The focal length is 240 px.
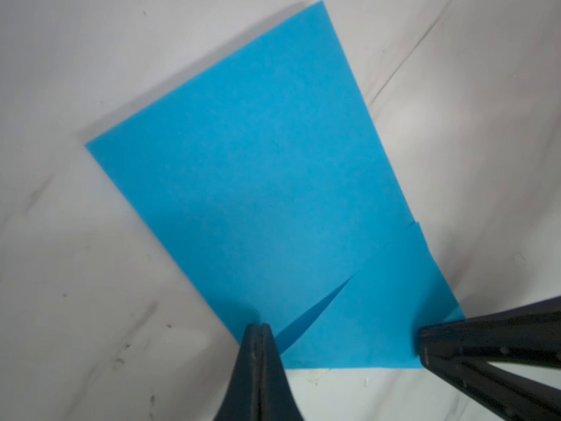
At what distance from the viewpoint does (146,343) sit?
0.272ft

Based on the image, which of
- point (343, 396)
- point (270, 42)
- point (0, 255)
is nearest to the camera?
point (0, 255)

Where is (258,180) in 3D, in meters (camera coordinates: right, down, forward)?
(-0.009, -0.011, 0.094)

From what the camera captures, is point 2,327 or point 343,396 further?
point 343,396

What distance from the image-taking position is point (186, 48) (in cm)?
8.1

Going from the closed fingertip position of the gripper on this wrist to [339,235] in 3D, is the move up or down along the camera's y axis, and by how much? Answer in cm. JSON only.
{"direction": "up", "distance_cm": 3.9}

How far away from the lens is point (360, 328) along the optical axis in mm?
117

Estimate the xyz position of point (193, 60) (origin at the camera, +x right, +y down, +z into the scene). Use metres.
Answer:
(-0.032, -0.051, 0.082)

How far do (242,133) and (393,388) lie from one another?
0.455 ft

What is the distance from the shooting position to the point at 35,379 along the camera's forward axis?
71mm

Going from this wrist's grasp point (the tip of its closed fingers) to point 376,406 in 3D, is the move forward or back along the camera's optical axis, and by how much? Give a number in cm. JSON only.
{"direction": "forward", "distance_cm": 2.9}

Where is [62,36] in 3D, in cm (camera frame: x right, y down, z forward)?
(-7.0, -5.2, 6.8)

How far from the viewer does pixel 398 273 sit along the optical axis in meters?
0.122

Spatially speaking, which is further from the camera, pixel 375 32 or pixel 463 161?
pixel 463 161

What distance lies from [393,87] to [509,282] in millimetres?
131

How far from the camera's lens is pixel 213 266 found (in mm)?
90

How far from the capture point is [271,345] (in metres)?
0.081

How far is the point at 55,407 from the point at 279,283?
87mm

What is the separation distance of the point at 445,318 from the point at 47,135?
0.191 metres

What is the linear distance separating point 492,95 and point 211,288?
174 millimetres

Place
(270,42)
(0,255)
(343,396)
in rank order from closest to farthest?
1. (0,255)
2. (270,42)
3. (343,396)

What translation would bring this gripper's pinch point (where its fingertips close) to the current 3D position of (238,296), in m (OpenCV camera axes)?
(-0.007, -0.017, 0.000)

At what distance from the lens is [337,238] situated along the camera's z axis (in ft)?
0.357

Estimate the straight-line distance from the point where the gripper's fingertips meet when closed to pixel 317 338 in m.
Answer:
0.030

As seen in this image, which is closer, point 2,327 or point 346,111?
point 2,327

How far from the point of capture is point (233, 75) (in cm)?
8.8

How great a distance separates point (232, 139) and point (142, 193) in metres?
0.038
